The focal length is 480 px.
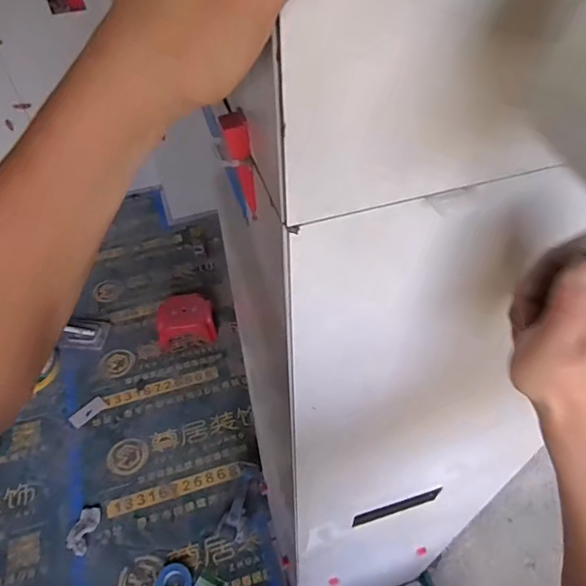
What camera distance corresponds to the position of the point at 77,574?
1.59m

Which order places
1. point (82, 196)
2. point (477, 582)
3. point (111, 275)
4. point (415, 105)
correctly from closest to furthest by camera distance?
point (82, 196), point (415, 105), point (477, 582), point (111, 275)

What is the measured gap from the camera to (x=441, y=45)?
8.90 inches

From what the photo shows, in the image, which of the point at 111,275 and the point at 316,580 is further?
the point at 111,275

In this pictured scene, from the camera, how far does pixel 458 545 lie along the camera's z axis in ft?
4.29

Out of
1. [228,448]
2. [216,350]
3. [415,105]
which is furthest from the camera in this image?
[216,350]

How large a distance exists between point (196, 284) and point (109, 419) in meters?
0.84

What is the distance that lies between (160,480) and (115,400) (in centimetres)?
41.5

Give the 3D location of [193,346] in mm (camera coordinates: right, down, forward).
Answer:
(-471, 255, 2249)

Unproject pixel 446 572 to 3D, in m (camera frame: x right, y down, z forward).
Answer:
(0.461, 0.839, 1.414)

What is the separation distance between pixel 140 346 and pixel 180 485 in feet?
2.25

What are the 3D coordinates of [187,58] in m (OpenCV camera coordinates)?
(-0.039, -0.086, 0.182)

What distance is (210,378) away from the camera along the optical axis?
2.17 m

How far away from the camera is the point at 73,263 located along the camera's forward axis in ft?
0.79

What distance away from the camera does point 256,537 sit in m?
1.68

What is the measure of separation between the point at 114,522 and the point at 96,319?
949 mm

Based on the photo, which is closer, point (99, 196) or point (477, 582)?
point (99, 196)

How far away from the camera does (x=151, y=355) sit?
2212 mm

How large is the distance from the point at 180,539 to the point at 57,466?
1.896 ft

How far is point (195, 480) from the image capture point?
184.9cm

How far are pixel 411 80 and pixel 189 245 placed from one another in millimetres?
2614

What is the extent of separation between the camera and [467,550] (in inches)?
48.89
